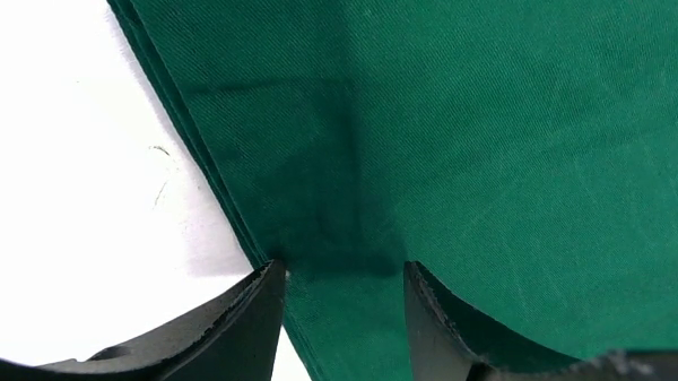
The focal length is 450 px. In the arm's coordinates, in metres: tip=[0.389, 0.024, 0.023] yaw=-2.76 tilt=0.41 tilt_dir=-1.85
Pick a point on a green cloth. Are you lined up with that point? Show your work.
Green cloth: pixel (493, 113)
Going straight down, the gripper lands at: (340, 258)
Offset right in the picture ~ 0.052 m
Offset up in the picture ~ 0.046 m
Picture right, in the arm's axes = (cos(yaw), sin(yaw)) = (cos(-2.76), sin(-2.76)) = (-0.928, -0.372)
Picture up, in the arm's axes = (-sin(yaw), cos(yaw)) = (0.372, -0.928)
Move = offset right * picture right + offset up * picture up = 0.052 * (-0.928, -0.372) + 0.046 * (0.372, -0.928) = (-0.031, -0.062) m
New position = tip + move = (0.389, 0.024) + (-0.031, -0.062) = (0.358, -0.038) m
Length of the move = sqrt((-0.031)**2 + (-0.062)**2) = 0.069 m
Lined up (within 0.02 m)? 0.069 >= 0.02, so no
